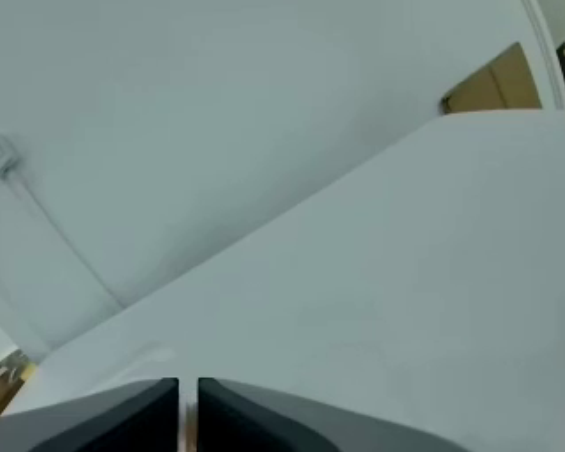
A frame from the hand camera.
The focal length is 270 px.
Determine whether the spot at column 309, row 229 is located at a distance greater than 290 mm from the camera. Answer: yes
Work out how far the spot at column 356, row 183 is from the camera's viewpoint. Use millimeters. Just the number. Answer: 487
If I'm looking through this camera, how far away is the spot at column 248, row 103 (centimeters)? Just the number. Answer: 58.3
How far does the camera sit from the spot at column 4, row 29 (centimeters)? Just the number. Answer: 32.5
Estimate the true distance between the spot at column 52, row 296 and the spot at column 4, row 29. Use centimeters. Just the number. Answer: 71.9
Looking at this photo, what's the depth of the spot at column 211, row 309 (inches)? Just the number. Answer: 15.0
